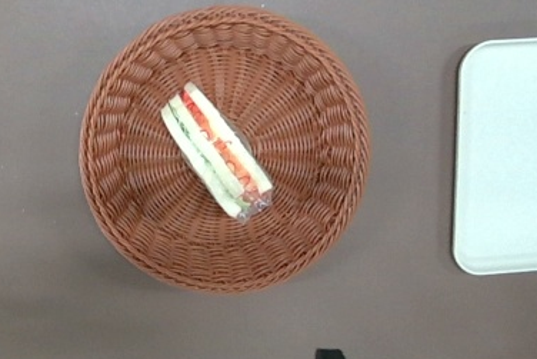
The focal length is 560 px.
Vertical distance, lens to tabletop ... 0.602 meters
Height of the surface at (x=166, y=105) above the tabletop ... 0.023 meters
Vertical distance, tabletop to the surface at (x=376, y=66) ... 0.000 meters
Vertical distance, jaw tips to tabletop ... 0.453 meters
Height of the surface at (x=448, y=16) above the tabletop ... 0.000 meters
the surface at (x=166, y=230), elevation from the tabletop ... 0.015 meters
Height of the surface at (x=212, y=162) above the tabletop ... 0.098 meters
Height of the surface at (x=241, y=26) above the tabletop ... 0.051 meters
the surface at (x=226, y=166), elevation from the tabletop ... 0.106 meters
